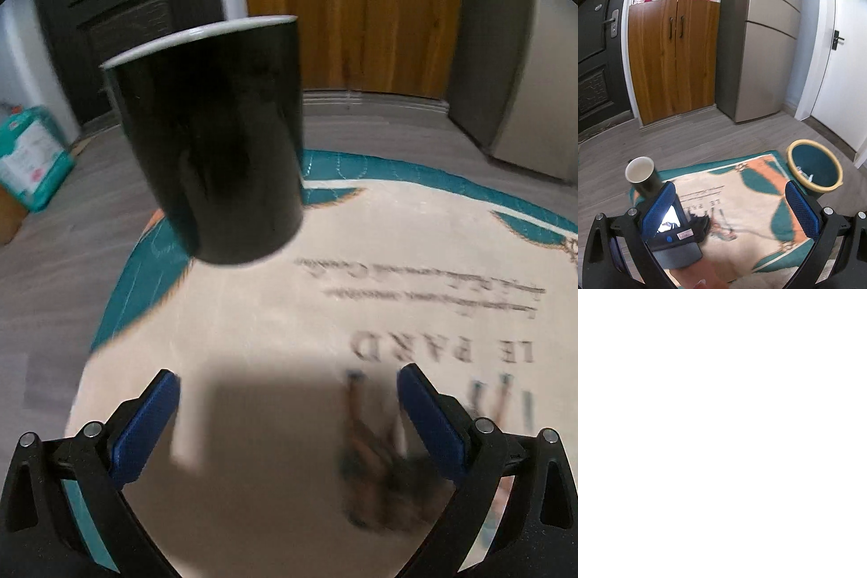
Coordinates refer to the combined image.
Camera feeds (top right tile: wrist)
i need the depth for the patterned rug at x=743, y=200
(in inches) Approximately 14.2 inches
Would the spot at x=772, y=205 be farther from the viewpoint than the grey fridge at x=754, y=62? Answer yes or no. No
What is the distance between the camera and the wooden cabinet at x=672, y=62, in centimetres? Approximately 71.4 centimetres
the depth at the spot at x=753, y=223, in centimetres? Approximately 30.8 centimetres
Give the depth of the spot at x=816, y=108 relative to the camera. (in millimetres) Approximately 1210 millimetres
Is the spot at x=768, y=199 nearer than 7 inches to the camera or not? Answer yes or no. No
